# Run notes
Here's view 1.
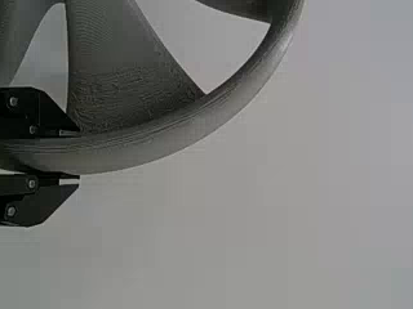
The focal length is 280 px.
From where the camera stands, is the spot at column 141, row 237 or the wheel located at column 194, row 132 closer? The wheel located at column 194, row 132.
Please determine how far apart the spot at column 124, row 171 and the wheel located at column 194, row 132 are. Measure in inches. 8.7 inches.
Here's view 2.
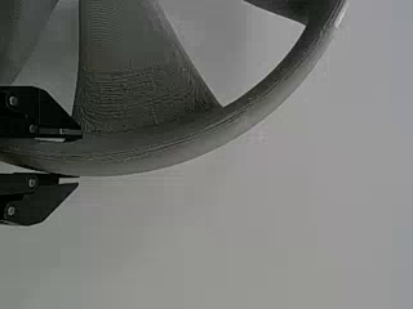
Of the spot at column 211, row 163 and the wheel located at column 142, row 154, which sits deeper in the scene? The spot at column 211, row 163.
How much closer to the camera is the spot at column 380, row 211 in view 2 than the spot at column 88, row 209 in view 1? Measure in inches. 3.7 inches.
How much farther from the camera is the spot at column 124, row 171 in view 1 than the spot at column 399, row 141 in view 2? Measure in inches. 3.9 inches.
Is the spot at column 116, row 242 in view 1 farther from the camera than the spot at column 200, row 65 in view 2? Yep.
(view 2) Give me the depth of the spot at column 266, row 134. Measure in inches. 8.9 inches.
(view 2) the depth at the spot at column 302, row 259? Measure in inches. 8.4 inches.
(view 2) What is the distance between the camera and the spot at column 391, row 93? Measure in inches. 9.3 inches.
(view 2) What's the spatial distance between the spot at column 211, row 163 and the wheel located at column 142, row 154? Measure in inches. 4.0 inches.
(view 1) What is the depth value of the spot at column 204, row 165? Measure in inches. 13.5 inches.
